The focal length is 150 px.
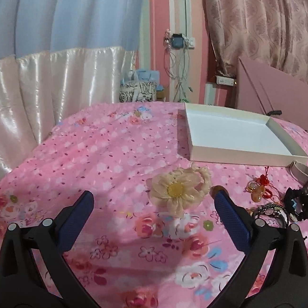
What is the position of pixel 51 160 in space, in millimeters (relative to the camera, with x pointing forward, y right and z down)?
(235, -198, 13)

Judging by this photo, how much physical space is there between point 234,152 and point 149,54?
1.042 m

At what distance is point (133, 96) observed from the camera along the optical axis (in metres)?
0.696

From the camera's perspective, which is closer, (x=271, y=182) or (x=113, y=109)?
(x=271, y=182)

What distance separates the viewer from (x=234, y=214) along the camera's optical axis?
0.240 ft

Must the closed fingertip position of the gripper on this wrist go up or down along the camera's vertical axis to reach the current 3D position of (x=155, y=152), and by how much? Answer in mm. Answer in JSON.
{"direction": "up", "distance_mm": 36}

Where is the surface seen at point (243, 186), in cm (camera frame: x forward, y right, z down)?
(20.7, 14.7, 5.3)

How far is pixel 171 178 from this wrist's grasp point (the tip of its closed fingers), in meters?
0.072

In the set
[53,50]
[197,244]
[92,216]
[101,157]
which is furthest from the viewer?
[53,50]

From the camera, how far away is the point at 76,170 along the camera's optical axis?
22.9 centimetres

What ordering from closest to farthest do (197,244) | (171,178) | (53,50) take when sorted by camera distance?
(197,244) → (171,178) → (53,50)

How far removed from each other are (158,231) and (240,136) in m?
0.315

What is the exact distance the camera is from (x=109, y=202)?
187mm

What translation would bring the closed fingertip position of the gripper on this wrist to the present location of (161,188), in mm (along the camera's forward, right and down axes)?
(63, 11, 13)

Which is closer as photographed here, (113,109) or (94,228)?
(94,228)

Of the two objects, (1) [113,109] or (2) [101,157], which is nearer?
(2) [101,157]

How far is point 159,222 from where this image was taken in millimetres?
165

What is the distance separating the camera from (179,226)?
16.0cm

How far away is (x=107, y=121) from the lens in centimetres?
37.3

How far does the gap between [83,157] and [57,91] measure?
30.2 cm

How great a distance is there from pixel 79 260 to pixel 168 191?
0.467 ft

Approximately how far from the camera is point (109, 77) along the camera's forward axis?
0.547m

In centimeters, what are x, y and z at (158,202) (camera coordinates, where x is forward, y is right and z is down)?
(19.0, 0.7, 6.5)

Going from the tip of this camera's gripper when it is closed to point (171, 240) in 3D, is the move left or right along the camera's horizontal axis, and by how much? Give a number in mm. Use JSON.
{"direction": "right", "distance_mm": 20}

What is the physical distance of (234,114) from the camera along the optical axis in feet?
1.369

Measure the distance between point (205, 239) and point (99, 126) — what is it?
1.083ft

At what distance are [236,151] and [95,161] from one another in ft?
0.821
